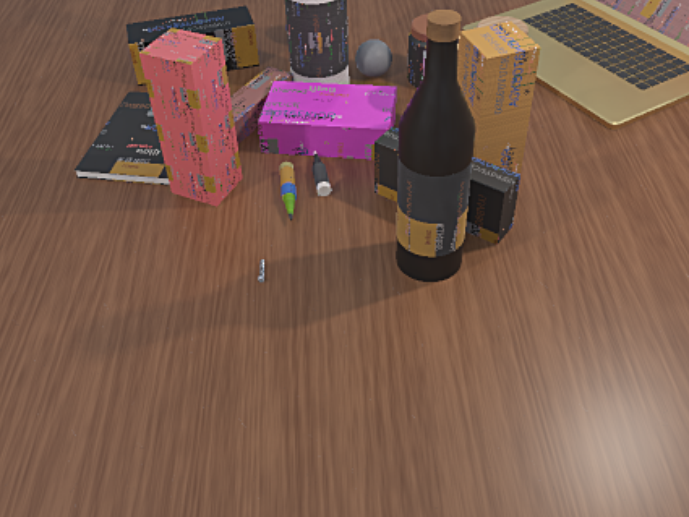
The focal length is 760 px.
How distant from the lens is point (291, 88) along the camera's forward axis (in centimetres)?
106.7

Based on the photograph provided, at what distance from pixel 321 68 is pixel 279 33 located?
239mm

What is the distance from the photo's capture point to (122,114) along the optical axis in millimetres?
1103

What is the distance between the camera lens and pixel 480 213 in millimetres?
884

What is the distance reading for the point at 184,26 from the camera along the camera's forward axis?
1.167 metres

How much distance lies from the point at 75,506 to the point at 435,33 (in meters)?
0.526

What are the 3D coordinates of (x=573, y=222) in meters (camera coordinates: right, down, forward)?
(0.275, -0.043, 0.924)

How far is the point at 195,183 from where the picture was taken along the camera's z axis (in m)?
0.954

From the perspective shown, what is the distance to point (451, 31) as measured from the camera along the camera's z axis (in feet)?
2.206

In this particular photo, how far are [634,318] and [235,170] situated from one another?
509 mm

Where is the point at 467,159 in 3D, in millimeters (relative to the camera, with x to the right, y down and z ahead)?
(122, -99, 758)

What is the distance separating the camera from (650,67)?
1.151 meters

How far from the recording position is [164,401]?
75.4 centimetres
